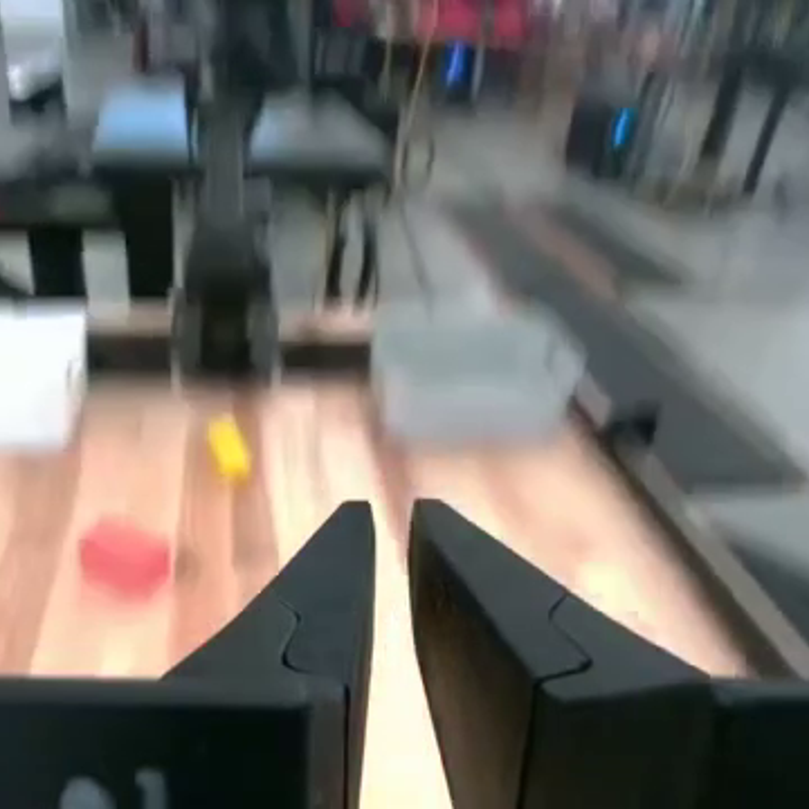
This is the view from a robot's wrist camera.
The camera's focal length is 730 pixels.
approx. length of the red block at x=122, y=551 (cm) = 7
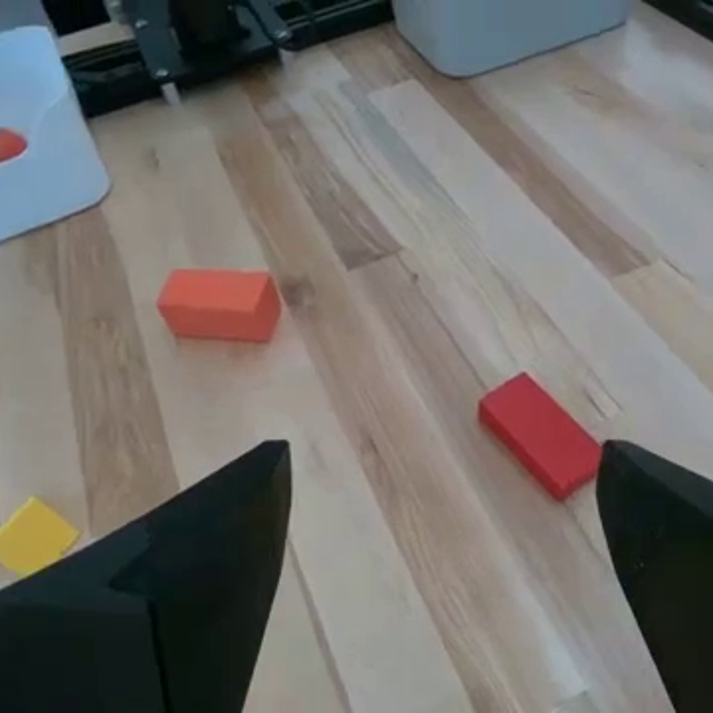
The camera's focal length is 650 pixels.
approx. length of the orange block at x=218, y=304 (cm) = 7
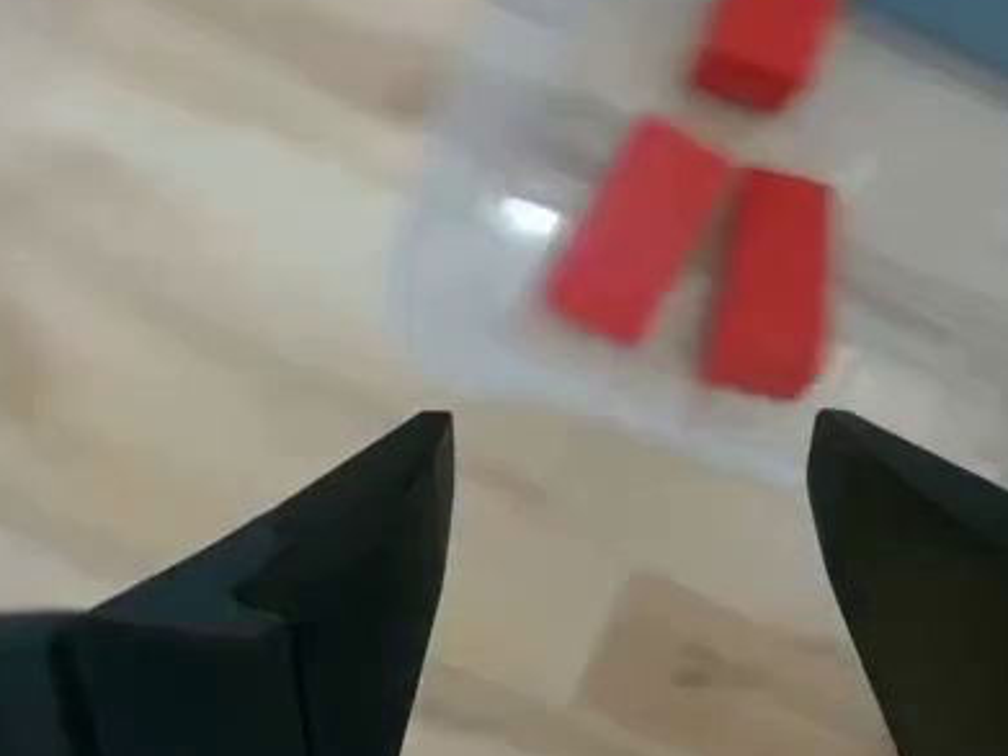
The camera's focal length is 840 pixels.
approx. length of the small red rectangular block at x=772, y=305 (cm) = 6
